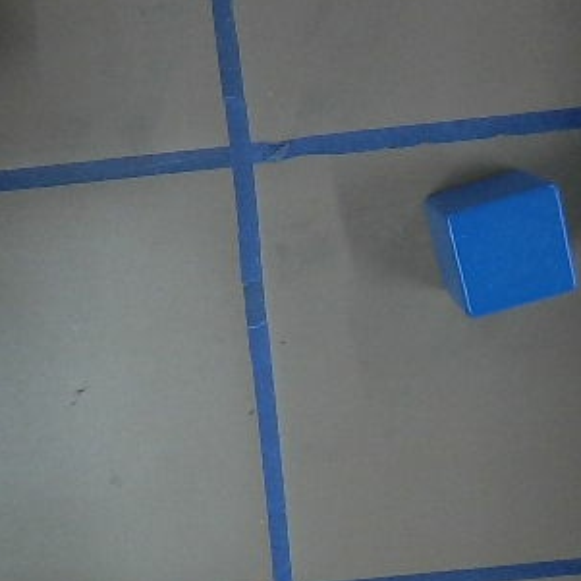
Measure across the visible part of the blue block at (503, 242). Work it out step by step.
Physical size: about 6.0 cm
Edge pixels: (486, 179), (520, 304)
Size in the image = sqrt((520 - 486)^2 + (304 - 179)^2) = 130 px
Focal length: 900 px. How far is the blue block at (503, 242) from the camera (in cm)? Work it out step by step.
Depth = focal length * physical size / size in the image = 900 * 6.0 / 130 = 41.5 cm
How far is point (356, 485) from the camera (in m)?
0.472
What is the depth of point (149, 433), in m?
0.462
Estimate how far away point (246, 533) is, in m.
0.480
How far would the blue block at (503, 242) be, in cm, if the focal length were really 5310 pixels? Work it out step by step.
Depth = focal length * physical size / size in the image = 5310 * 6.0 / 130 = 245.1 cm
